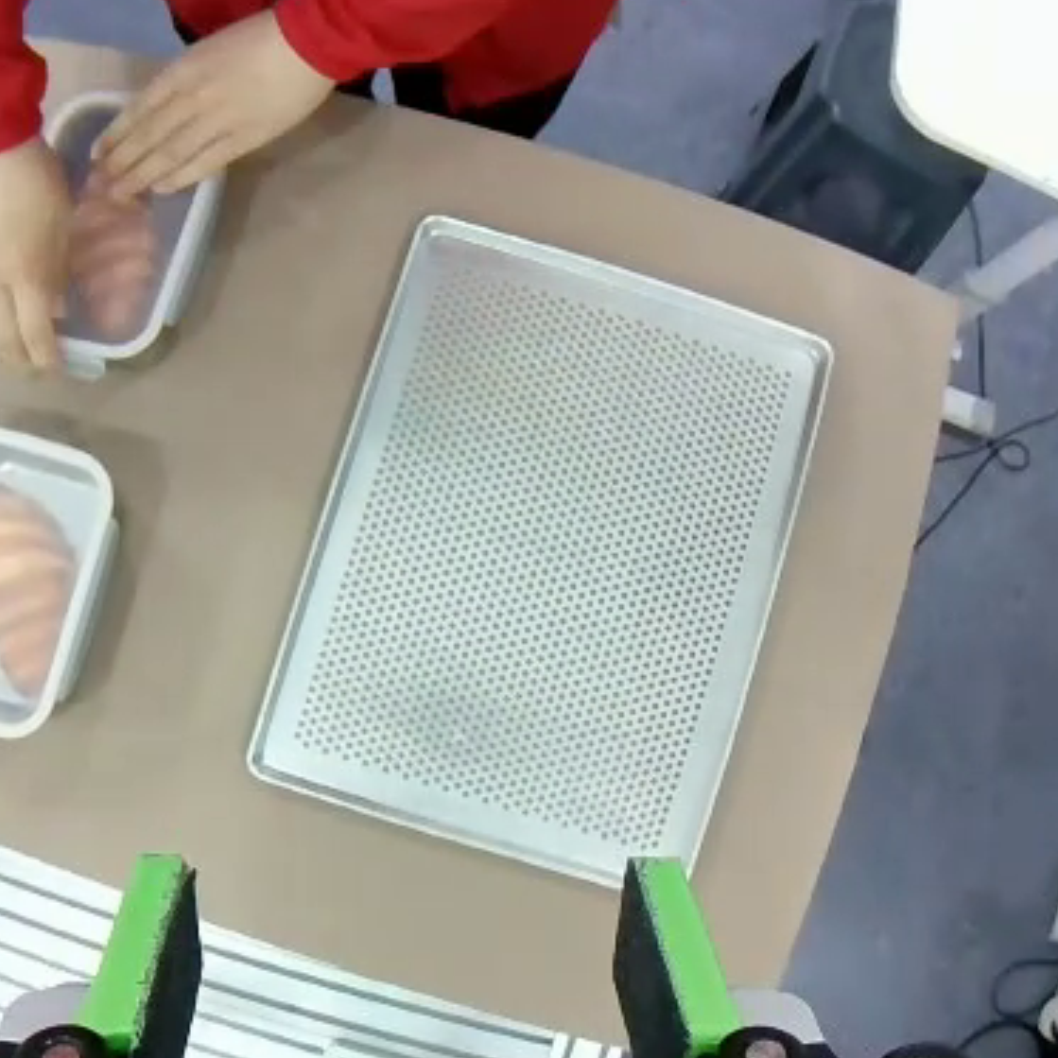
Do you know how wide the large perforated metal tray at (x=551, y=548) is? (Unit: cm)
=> About 30.8 cm across.
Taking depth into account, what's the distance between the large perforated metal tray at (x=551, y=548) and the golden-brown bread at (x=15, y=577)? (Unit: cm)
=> The distance is about 35.8 cm.
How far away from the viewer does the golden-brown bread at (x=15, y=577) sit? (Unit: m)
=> About 0.644 m.
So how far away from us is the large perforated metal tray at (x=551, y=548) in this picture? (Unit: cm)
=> That's 68.4 cm.
